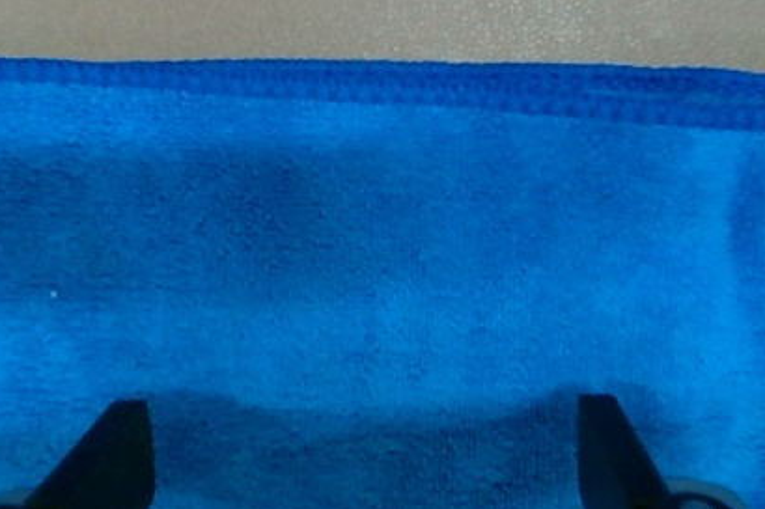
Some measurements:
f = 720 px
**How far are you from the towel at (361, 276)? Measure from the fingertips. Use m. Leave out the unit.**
0.038

